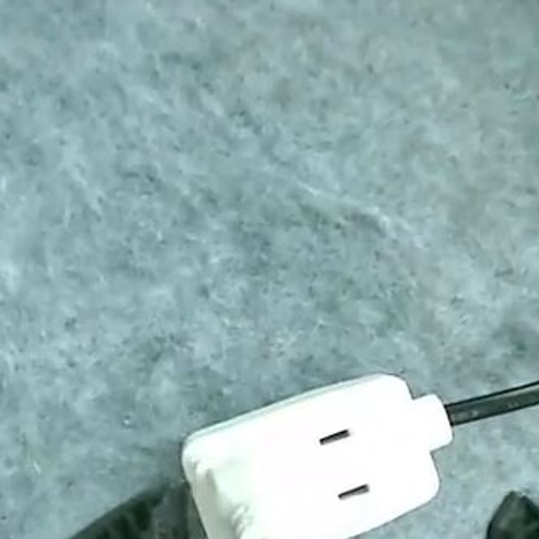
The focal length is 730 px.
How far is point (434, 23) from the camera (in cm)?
17.4
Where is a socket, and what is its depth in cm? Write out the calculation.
Position in the image: (312, 461)
Opposite edges: (198, 513), (448, 423)
Apparent span = √((448 − 198)² + (513 − 423)²) = 266 px
Real span ≈ 5.6 cm
Depth = focal length × real span / apparent span = 730 × 5.6 / 266 = 15.4 cm
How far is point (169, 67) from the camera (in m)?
0.166
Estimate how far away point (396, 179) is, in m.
0.172
